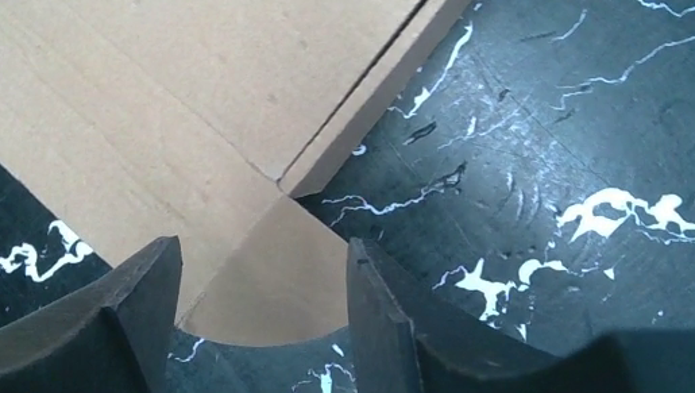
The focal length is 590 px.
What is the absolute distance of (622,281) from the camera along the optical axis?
22.9 centimetres

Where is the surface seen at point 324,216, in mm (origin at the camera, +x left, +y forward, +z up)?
(10, 245, -8)

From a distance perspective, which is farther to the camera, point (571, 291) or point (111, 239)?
point (571, 291)

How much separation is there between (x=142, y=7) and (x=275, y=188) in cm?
7.6

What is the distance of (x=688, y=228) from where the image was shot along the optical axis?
0.738 feet

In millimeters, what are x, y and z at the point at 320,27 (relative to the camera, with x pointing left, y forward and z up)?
(9, 179, 52)

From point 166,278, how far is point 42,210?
0.572 feet

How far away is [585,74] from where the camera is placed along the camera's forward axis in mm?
227

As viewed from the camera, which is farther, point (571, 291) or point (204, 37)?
point (571, 291)

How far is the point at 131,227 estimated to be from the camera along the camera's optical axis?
19.1 centimetres

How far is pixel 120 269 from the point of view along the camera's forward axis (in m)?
0.11

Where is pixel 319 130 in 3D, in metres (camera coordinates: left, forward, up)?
(0.009, 0.182, 0.021)

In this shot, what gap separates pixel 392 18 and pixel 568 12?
8.8cm

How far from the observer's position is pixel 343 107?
0.18 metres

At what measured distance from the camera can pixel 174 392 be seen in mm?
259

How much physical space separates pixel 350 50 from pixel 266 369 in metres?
0.14

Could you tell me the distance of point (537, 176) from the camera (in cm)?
23.2

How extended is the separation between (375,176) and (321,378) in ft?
0.29

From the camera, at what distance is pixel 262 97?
0.18 meters

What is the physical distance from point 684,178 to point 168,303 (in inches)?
7.50

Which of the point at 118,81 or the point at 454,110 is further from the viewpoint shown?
the point at 454,110
